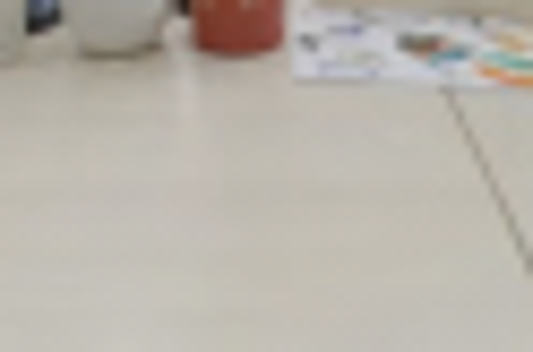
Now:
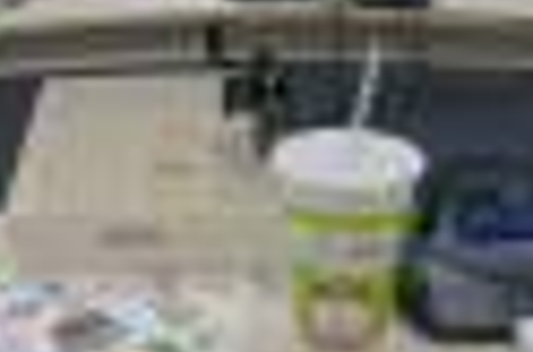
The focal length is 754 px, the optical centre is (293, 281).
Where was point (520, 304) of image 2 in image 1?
out of view
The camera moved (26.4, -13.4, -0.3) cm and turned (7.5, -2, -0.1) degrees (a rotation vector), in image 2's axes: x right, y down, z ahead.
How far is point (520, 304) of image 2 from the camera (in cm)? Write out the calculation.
Match in image 1: out of view, so can't triangulate
Depth ≈ 52.2 cm
